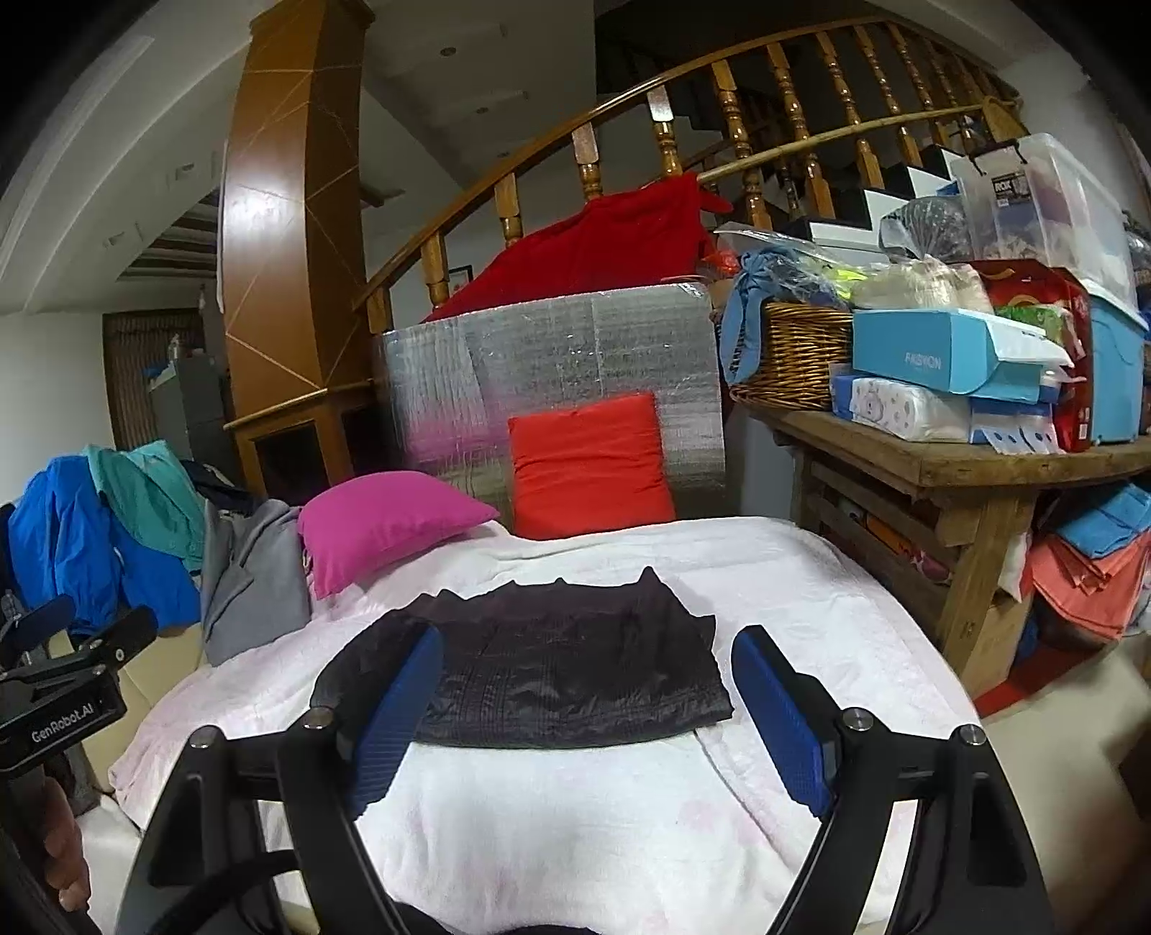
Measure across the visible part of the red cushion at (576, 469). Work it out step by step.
True size ≈ 38.6 cm
Endpoints: (513, 479), (662, 456)
Apparent size = √((662 − 513)² + (479 − 456)²) = 151 px
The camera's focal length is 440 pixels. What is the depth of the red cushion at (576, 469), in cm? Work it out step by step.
Depth = focal length × true size ÷ apparent size = 440 × 38.6 ÷ 151 = 112.5 cm
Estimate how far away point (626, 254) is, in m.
1.056
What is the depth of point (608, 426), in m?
1.135
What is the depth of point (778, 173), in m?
2.003
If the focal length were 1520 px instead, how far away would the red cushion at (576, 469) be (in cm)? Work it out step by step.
Depth = focal length × true size ÷ apparent size = 1520 × 38.6 ÷ 151 = 388.6 cm
